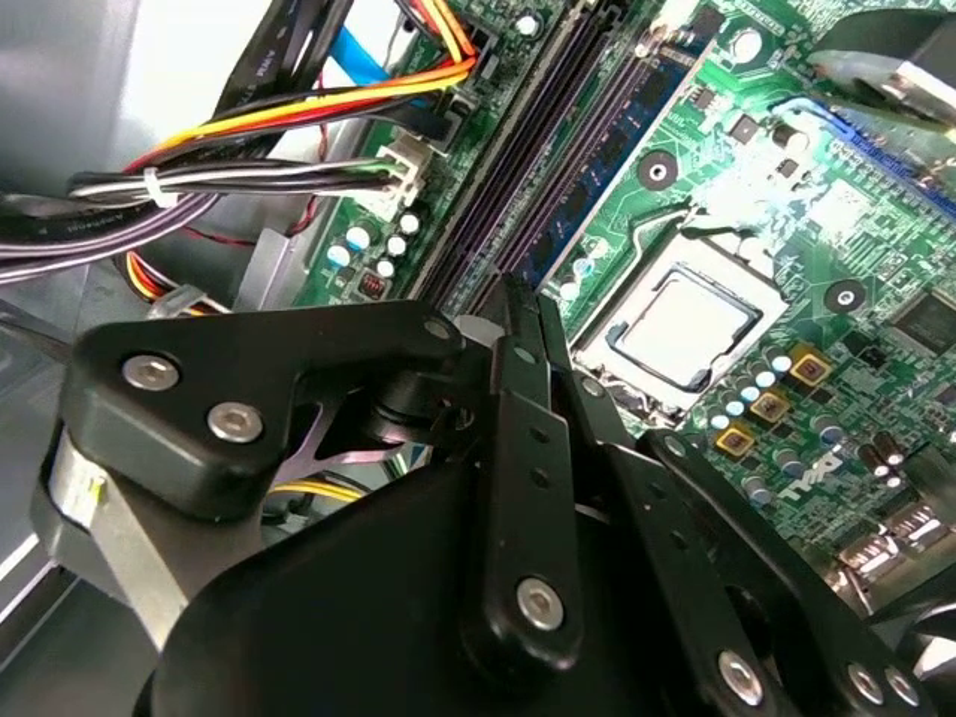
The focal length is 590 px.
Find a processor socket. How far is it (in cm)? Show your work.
Pixel: (695, 306)
Edges: (622, 380), (742, 260)
Span in pixels = √((742 − 622)² + (380 − 260)²) = 170 px
Actual span ≈ 5.5 cm
Distance = focal length × actual span / span in pixels = 590 × 5.5 / 170 = 19.1 cm
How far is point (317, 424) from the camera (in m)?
0.10
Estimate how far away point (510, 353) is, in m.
0.12
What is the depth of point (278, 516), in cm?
28.3
